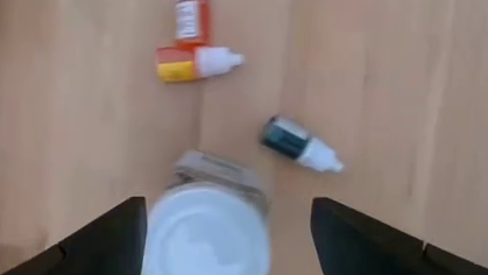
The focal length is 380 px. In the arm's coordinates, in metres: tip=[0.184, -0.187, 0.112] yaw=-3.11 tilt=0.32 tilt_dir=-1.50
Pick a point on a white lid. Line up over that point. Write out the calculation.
White lid: at (206, 247)
Going straight down, the gripper lands at: (228, 205)
Offset right in the image: about -0.007 m
Offset up in the image: about -0.014 m
Image right, in the arm's axes = (cos(yaw), sin(yaw)) = (cos(-3.11), sin(-3.11)) = (-1.000, -0.032)
Image up, in the arm's axes = (-sin(yaw), cos(yaw)) = (0.032, -1.000)
Move = offset right * image right + offset up * image up = -0.007 * (-1.000, -0.032) + (-0.014) * (0.032, -1.000) = (0.007, 0.014) m
New position = tip + move = (0.184, -0.187) + (0.007, 0.014) = (0.191, -0.173) m
Length of the move = sqrt(0.007^2 + 0.014^2) = 0.016 m
Lined up before the move (within 0.02 m)? 0.016 < 0.02, so yes
